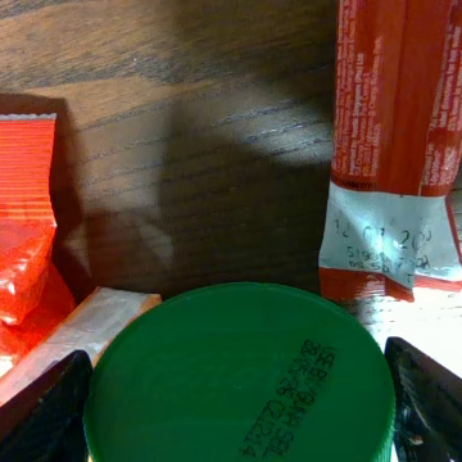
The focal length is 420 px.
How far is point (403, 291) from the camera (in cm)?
9.6
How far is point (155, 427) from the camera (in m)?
0.076
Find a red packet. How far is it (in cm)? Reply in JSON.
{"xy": [416, 44], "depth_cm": 7.1}
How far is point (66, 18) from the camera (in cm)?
9.9
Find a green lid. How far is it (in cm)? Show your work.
Position in the image: (241, 376)
Edge pixels: (94, 372), (389, 372)
Size in pixels = 389 - 94 = 295 px
Physical size: about 6.0 cm
Depth = focal length * physical size / size in pixels = 420 * 6.0 / 295 = 8.5 cm
